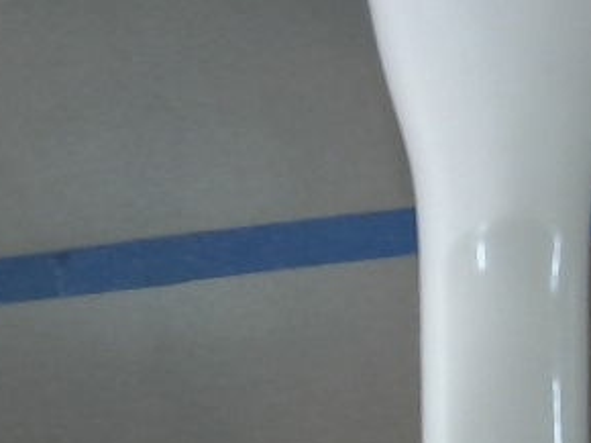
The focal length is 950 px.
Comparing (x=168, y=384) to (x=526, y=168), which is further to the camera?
(x=168, y=384)

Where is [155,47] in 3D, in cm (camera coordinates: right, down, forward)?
(-2.5, -3.1, 18.1)

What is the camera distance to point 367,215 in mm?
187

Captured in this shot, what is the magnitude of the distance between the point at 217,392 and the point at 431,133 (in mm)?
95

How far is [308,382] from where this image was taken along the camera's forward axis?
20.0 cm

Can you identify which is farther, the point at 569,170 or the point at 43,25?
the point at 43,25

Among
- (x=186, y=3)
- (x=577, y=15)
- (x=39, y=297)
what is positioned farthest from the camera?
(x=39, y=297)

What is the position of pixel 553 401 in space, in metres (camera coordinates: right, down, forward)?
(0.035, 0.024, 0.124)

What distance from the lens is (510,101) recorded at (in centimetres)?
12.3

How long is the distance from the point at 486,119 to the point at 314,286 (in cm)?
7.7

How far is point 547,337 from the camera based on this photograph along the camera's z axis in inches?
4.90

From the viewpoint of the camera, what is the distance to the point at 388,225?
0.187m

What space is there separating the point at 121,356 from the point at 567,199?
11.1cm

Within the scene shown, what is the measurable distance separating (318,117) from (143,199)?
1.50 inches

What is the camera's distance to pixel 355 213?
187 millimetres

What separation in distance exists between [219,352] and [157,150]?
44mm

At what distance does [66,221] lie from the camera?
19.5 cm

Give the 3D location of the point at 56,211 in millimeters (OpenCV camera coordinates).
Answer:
(-46, -2, 194)

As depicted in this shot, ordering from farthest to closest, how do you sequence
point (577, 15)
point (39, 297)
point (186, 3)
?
point (39, 297)
point (186, 3)
point (577, 15)

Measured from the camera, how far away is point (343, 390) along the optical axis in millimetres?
200

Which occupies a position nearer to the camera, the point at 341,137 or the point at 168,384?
the point at 341,137

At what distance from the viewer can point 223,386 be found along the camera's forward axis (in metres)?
0.203

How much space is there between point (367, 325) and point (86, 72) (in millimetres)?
72
